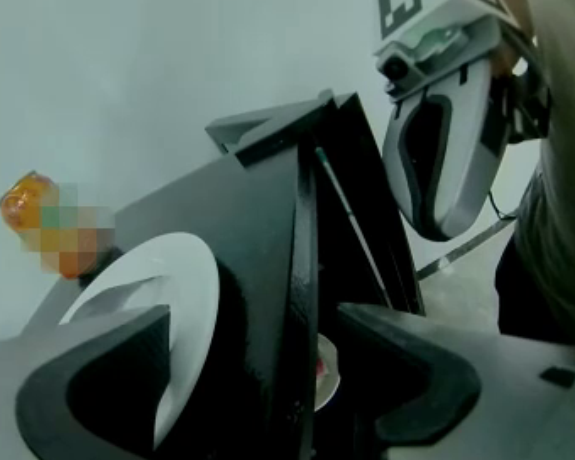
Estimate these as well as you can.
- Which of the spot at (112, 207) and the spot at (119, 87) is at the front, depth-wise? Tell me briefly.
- Should be the spot at (119, 87).
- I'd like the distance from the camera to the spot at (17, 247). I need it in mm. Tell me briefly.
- Close to 362 mm.
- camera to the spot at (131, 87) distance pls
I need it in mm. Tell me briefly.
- Depth: 438 mm.
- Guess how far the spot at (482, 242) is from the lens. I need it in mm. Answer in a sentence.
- Its depth is about 1075 mm.
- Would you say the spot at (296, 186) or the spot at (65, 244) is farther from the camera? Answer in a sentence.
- That would be the spot at (65, 244).
